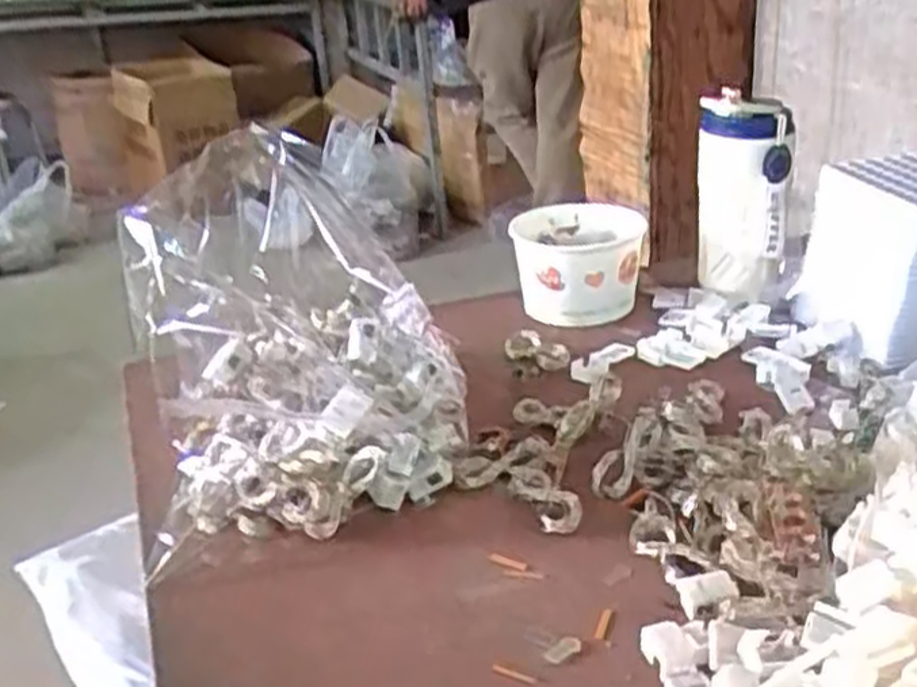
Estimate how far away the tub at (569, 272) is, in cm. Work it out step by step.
Edge pixels: (507, 231), (647, 231)
Physical span ≈ 11.9 cm
Apparent span = 647 - 507 = 140 px
Focal length ≈ 990 px
Distance from the camera = focal length * physical span / apparent span = 990 * 11.9 / 140 = 84.2 cm
